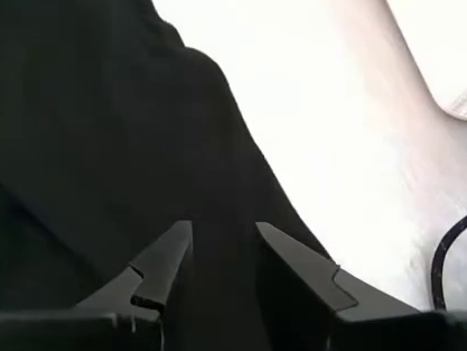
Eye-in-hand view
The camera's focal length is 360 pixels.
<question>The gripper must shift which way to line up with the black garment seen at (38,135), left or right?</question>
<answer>left</answer>
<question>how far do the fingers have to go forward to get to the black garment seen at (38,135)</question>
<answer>0.099 meters</answer>
